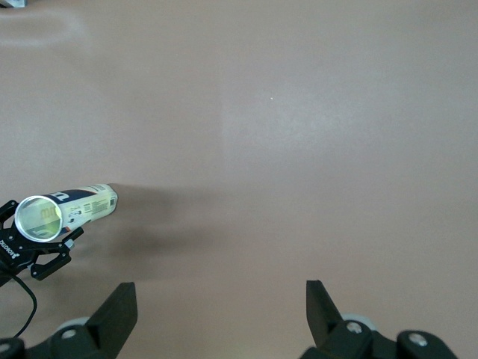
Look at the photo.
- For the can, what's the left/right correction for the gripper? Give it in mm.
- Taken left-right from the claw, the can is located 283 millimetres left.
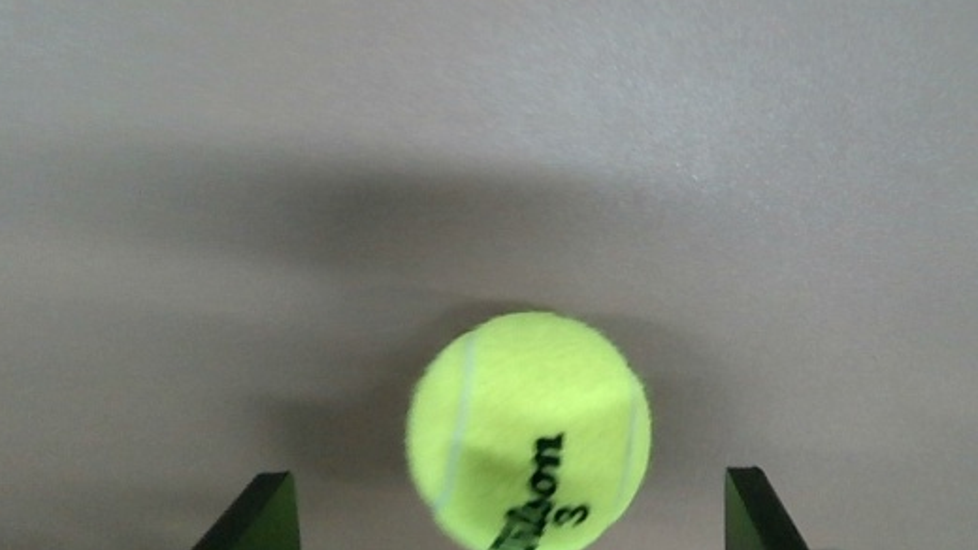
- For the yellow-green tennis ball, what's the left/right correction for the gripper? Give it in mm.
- Taken left-right from the claw, the yellow-green tennis ball is located 3 millimetres right.
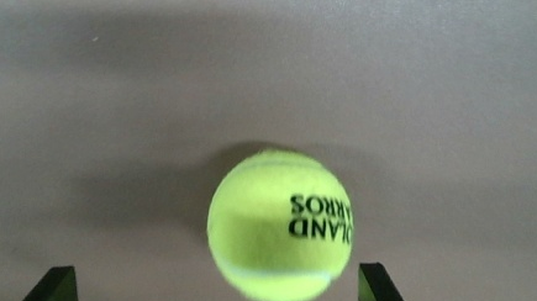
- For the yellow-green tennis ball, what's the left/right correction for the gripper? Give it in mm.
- Taken left-right from the claw, the yellow-green tennis ball is located 23 millimetres right.
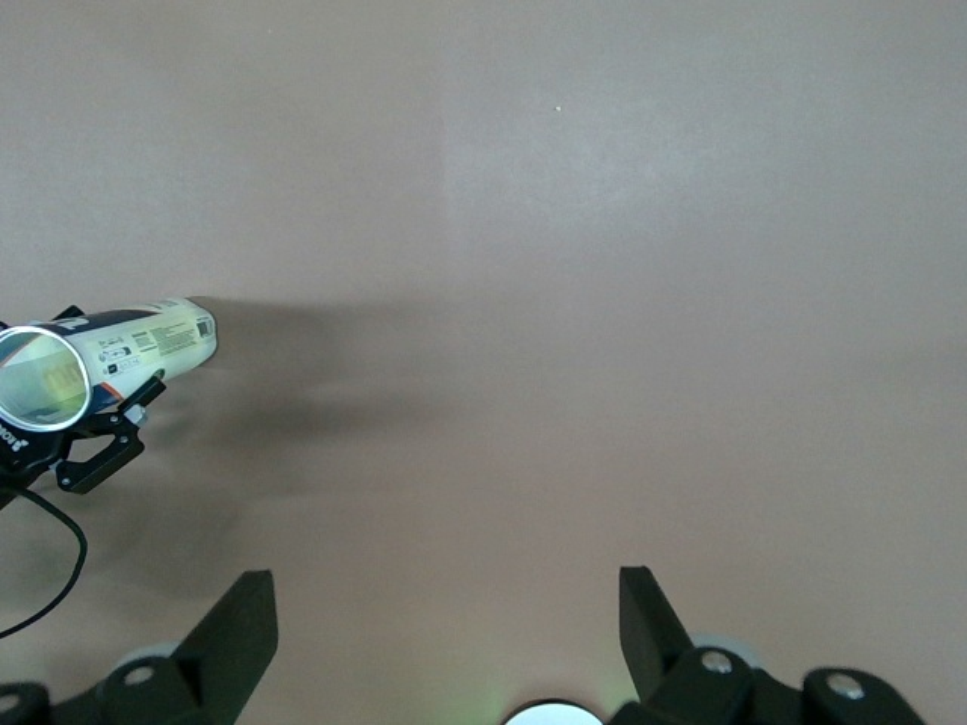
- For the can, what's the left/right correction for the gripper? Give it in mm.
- Taken left-right from the claw, the can is located 274 millimetres left.
